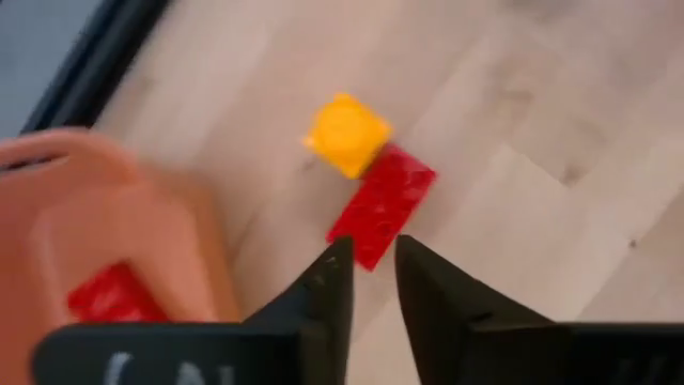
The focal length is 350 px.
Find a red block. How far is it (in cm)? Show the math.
Location: (398, 178)
Edge pixels: (358, 191), (404, 223)
Size in the image = sqrt((404 - 358)**2 + (223 - 191)**2) = 56 px
Physical size ~ 2.7 cm
Depth = focal length * physical size / size in the image = 350 * 2.7 / 56 = 16.9 cm
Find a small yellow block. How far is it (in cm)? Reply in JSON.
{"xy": [350, 133], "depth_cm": 15.4}
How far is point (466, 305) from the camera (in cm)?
6.3
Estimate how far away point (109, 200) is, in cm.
20.4
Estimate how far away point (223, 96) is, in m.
0.199
